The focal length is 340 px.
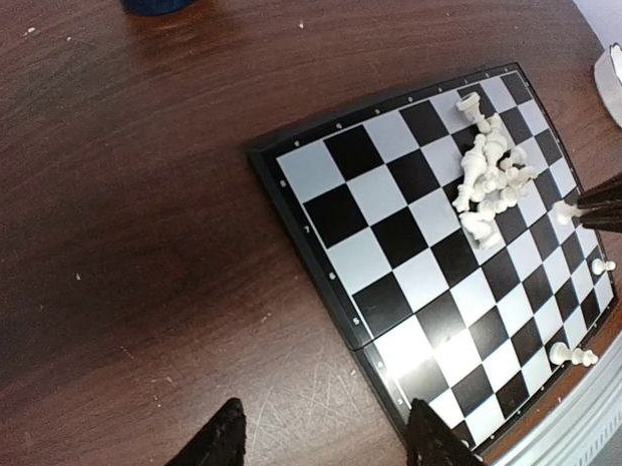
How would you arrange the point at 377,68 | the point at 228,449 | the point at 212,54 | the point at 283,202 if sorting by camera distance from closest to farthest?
the point at 228,449 < the point at 283,202 < the point at 212,54 < the point at 377,68

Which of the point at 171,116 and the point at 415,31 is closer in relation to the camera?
the point at 171,116

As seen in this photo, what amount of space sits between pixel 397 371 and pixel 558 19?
20.29 inches

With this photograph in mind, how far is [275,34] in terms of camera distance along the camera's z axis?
0.24 metres

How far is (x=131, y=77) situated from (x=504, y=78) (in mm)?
316

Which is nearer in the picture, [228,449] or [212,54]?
[228,449]

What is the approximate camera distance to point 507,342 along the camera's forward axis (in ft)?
0.72

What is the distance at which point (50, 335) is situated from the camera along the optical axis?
0.18 metres

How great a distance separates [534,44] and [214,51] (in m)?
0.36

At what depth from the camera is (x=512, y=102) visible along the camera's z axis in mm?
253

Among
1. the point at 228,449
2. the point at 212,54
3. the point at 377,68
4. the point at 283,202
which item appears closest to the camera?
the point at 228,449

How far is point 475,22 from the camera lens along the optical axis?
0.28 metres

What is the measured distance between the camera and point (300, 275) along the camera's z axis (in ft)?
0.70

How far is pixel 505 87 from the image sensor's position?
25.4 cm

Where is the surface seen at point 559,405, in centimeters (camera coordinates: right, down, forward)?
(24.5, 17.0, 24.2)

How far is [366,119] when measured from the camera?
0.22 m

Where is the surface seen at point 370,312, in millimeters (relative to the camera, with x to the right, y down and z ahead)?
(37, 49, 203)

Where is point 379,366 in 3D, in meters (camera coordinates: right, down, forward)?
(0.043, 0.084, 0.200)

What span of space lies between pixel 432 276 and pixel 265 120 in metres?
0.16

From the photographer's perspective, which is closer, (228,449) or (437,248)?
(228,449)

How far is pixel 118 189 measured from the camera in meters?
0.20

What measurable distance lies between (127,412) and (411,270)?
21.3cm

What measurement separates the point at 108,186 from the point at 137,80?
83 millimetres
